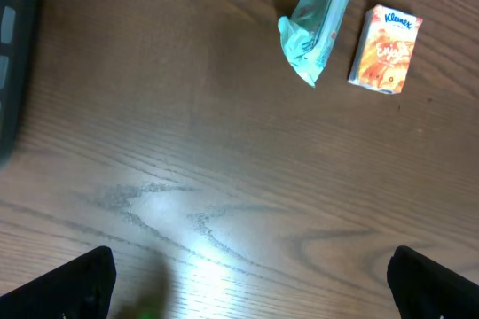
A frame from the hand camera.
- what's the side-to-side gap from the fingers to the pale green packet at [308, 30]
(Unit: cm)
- 5.3 cm to the right
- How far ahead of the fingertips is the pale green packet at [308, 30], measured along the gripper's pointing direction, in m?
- 0.221 m
